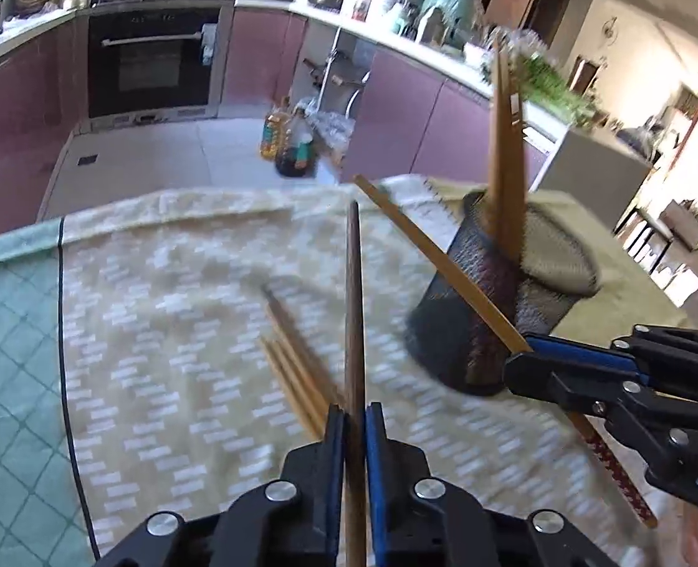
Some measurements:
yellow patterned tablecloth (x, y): column 161, row 351
